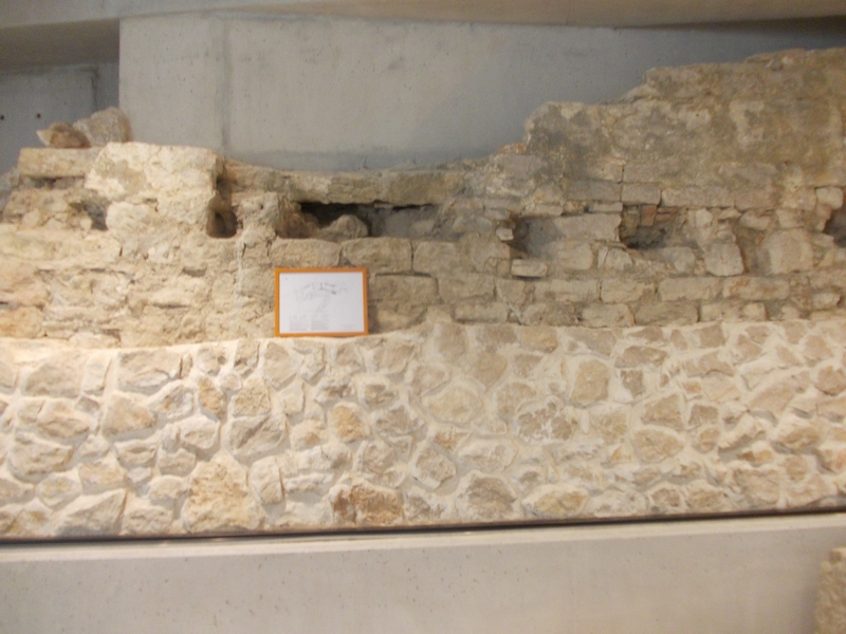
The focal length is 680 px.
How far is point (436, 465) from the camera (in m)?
3.194
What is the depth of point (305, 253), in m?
3.513
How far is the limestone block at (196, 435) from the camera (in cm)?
314.9
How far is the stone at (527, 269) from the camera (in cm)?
345.2
